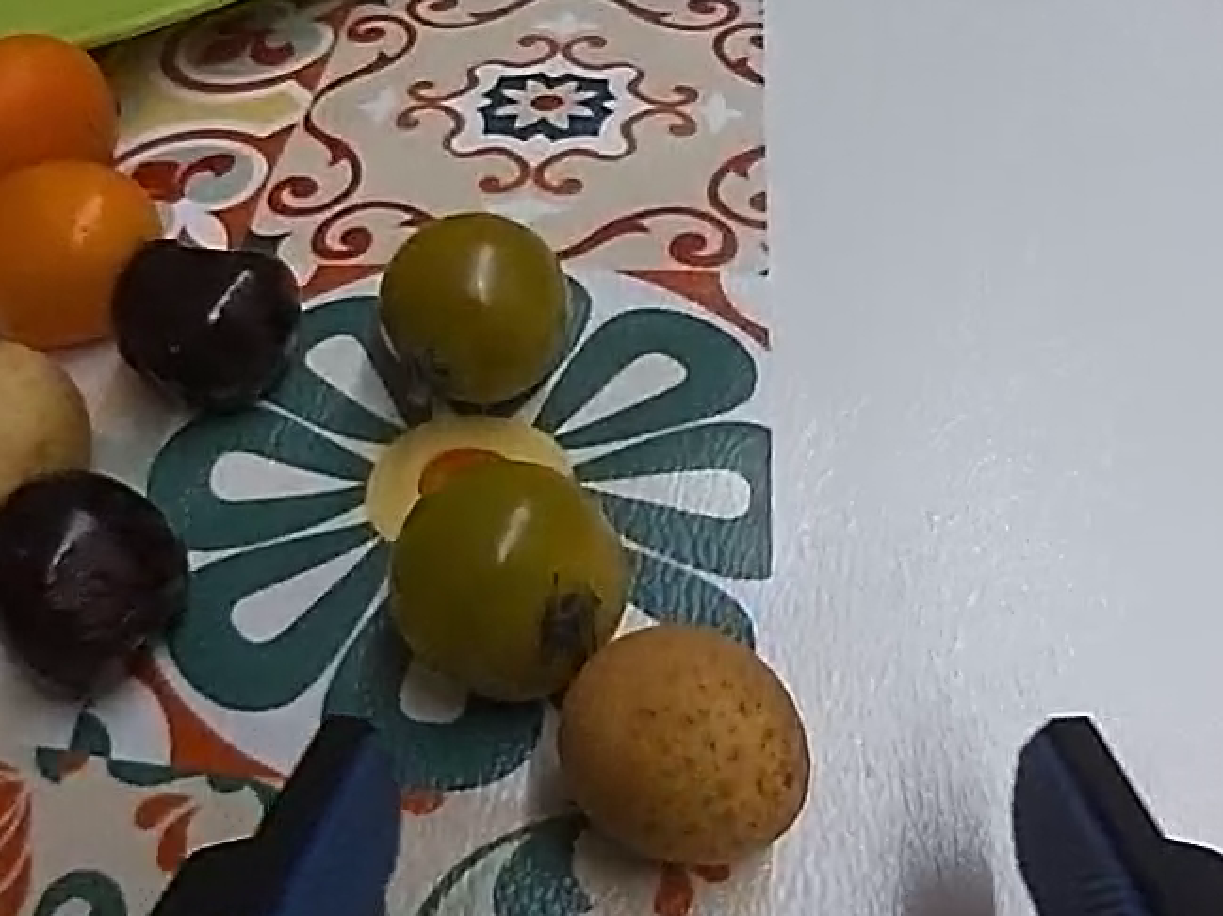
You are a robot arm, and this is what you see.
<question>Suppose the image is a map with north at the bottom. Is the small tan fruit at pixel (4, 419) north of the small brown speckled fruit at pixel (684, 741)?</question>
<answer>no</answer>
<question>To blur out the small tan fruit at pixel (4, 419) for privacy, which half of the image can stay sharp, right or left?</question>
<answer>right</answer>
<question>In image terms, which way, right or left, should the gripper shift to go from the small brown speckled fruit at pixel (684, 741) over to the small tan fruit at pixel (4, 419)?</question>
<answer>left</answer>
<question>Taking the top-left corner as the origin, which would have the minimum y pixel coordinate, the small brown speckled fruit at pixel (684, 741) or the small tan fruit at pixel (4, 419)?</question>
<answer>the small tan fruit</answer>
